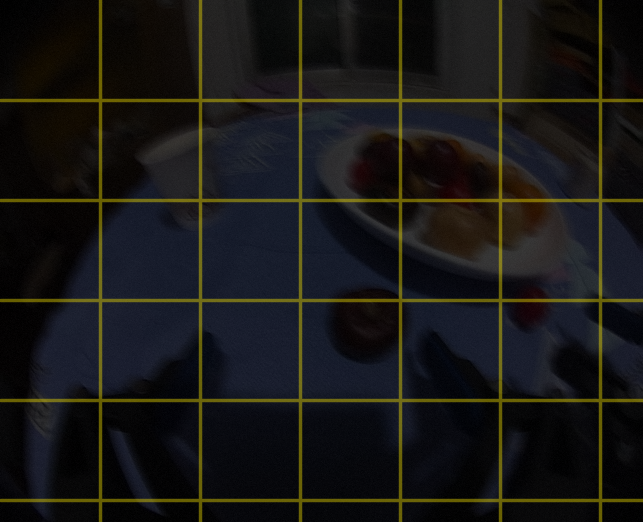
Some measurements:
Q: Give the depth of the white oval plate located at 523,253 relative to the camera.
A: Approx. 16 cm
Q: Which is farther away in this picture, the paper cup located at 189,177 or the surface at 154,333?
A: The paper cup located at 189,177
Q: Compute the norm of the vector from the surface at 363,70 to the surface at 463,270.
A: Approx. 142 cm
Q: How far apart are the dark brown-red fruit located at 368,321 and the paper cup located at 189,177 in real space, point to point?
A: Approx. 18 cm
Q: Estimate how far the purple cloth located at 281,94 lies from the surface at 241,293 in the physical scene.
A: Approx. 100 cm
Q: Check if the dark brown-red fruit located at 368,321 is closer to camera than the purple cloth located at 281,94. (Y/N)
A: Y
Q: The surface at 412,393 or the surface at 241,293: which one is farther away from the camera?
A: The surface at 241,293
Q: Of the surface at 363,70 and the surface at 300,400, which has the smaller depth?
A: The surface at 300,400
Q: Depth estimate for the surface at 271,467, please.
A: Approx. 9 cm
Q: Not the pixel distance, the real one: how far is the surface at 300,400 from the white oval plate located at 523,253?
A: Approx. 20 cm
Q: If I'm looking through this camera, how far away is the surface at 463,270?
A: Approx. 12 cm
